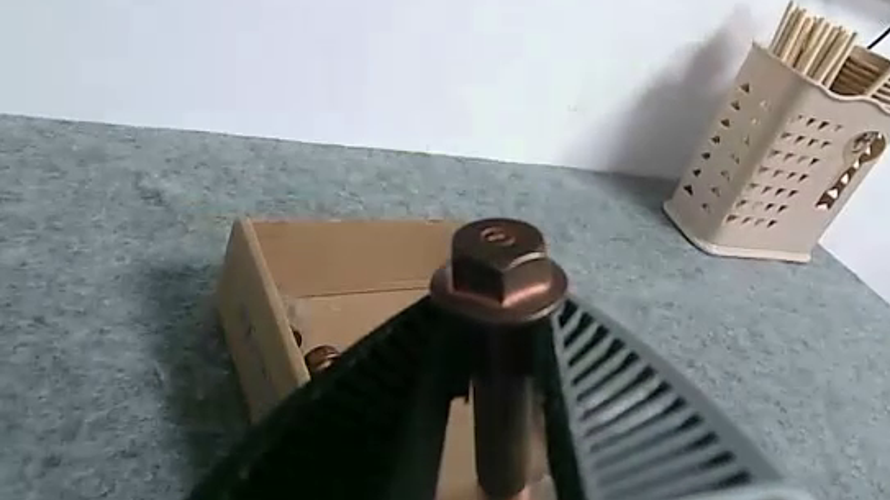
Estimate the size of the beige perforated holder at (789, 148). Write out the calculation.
Actual size ≈ 16.1 cm
Opposite edges: (733, 254), (826, 89)
Size in pixels = √((826 − 733)² + (254 − 89)²) = 189 px
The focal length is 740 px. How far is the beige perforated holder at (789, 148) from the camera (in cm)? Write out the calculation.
Depth = focal length × actual size ÷ size in pixels = 740 × 16.1 ÷ 189 = 63.0 cm
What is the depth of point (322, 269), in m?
0.365
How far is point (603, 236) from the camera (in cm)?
58.4
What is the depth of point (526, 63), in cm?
56.6
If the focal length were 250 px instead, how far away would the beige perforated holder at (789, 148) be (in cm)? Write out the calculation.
Depth = focal length × actual size ÷ size in pixels = 250 × 16.1 ÷ 189 = 21.3 cm
